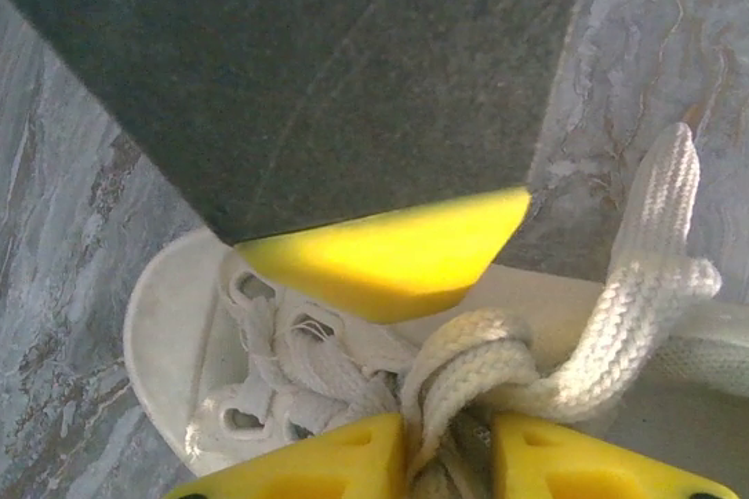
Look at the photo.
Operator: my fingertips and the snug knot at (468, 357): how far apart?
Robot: 1.7cm from the fingertips.
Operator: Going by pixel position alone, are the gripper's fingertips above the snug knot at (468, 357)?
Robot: No.
